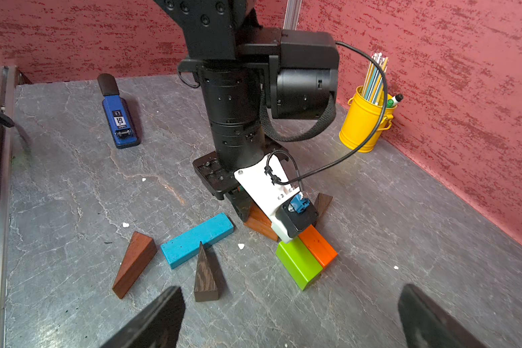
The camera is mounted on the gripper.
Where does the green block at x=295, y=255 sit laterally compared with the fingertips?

right: 0.3 in

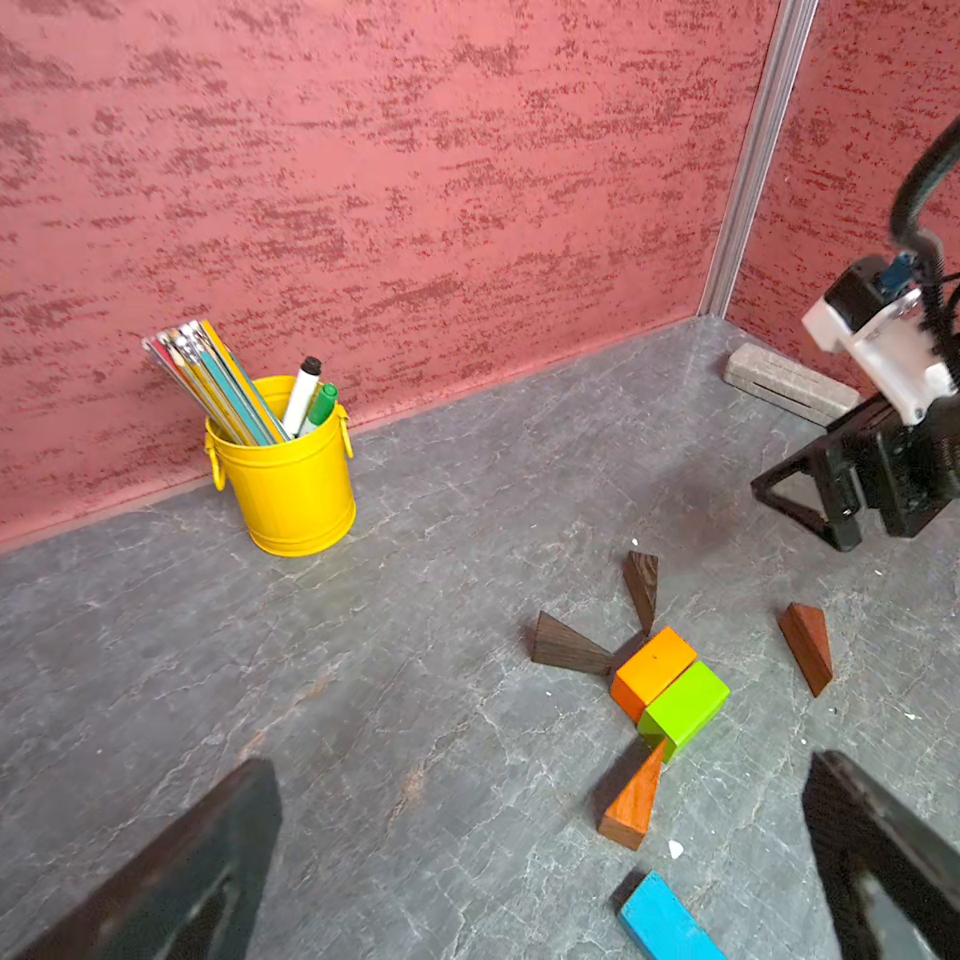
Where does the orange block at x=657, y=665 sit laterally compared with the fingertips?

right: 3.3 in

